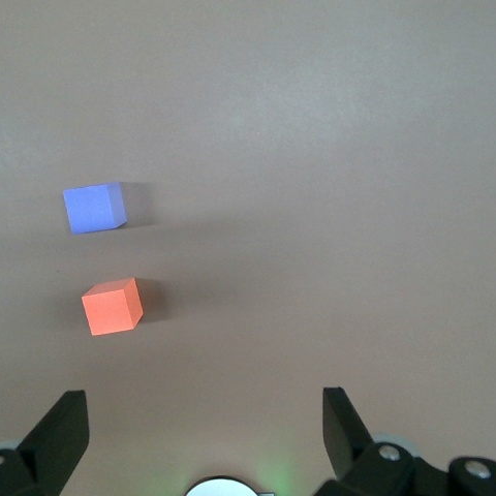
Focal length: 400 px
Operator: Relative to the gripper's current aim, how far over and up or down is the blue block at (95, 207)?
Robot: left: 16.5 cm and up: 7.3 cm
Operator: Robot, how far forward along the tool axis is the blue block at (95, 207) from your fingertips?
Robot: 37.4 cm
Operator: Relative to the TCP, is the orange block at (113, 307) off to the right?
Robot: no
Operator: How far in front of the tool tip does the orange block at (113, 307) sit along the gripper's pointing direction, ignoring sideways offset?
Robot: 39.3 cm
